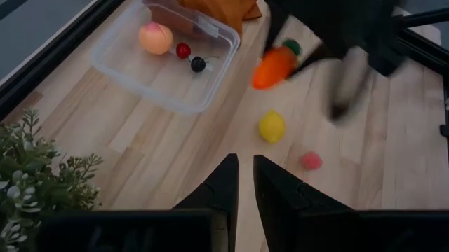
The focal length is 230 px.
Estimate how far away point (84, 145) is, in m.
0.305
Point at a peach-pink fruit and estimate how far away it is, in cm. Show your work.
Location: (155, 38)
Opposite edges: (138, 32), (171, 45)
Size in the image = √((171 − 138)² + (45 − 32)²) = 35 px
True size ≈ 5.3 cm
Depth = focal length × true size ÷ size in the image = 230 × 5.3 ÷ 35 = 34.8 cm
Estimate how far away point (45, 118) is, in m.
0.306
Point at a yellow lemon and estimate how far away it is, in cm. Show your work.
Location: (271, 127)
Opposite edges: (263, 139), (281, 115)
Size in the image = √((281 − 263)² + (139 − 115)²) = 30 px
True size ≈ 4.8 cm
Depth = focal length × true size ÷ size in the image = 230 × 4.8 ÷ 30 = 36.8 cm
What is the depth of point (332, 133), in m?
0.417
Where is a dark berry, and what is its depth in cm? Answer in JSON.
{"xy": [198, 64], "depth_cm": 37.8}
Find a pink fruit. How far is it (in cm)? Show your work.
Location: (312, 161)
Opposite edges: (302, 166), (319, 156)
Size in the image = √((319 − 302)² + (166 − 156)²) = 20 px
True size ≈ 3.3 cm
Depth = focal length × true size ÷ size in the image = 230 × 3.3 ÷ 20 = 38.0 cm
